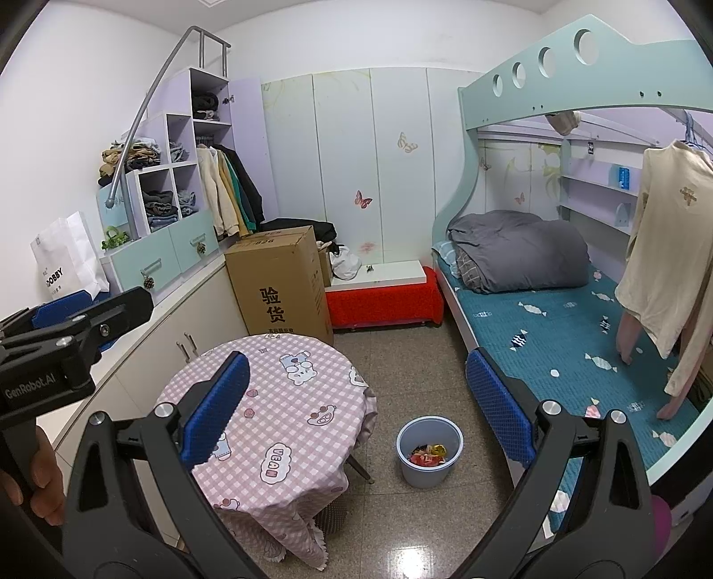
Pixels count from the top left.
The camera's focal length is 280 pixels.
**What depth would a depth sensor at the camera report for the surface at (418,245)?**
6.7 ft

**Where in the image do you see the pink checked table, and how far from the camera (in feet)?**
(284,401), 1.9 ft

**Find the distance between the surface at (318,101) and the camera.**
5.3 ft

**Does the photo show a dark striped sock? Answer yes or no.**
no

